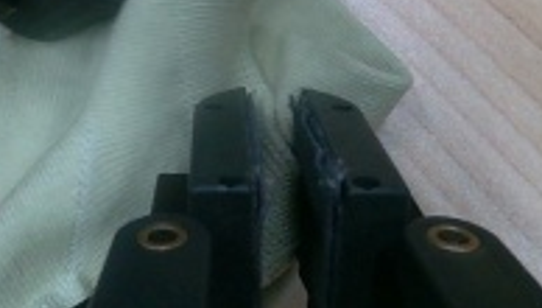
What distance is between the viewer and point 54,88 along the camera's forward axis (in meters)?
0.108

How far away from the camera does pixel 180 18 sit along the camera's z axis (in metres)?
0.086

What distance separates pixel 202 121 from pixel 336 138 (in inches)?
0.73

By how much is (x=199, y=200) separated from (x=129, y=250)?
0.035 ft

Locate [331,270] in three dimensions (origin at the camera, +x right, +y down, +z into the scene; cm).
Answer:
(0.7, 1.4, 7.5)

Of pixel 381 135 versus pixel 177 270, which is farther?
pixel 381 135

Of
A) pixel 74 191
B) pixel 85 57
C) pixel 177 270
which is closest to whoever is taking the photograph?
pixel 177 270

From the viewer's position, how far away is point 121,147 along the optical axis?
0.281 feet

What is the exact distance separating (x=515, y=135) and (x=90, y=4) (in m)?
0.084

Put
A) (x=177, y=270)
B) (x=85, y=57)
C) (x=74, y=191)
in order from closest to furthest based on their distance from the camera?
(x=177, y=270)
(x=74, y=191)
(x=85, y=57)

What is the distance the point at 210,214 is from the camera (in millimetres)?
71

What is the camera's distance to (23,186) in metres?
0.089

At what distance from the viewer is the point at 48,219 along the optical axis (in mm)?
86

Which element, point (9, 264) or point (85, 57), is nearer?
point (9, 264)

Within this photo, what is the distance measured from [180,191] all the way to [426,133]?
0.060 metres

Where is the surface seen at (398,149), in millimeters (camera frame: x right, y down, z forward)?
(24, -1, 120)

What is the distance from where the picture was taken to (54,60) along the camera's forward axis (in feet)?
0.361

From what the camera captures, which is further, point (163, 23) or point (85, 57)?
point (85, 57)

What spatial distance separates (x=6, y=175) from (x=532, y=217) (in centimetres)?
9.9

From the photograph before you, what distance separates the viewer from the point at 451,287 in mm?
63

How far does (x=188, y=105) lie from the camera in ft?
0.294

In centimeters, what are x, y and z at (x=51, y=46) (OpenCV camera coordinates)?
(-4.1, -2.0, 11.0)

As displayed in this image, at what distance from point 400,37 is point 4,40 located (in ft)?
0.265
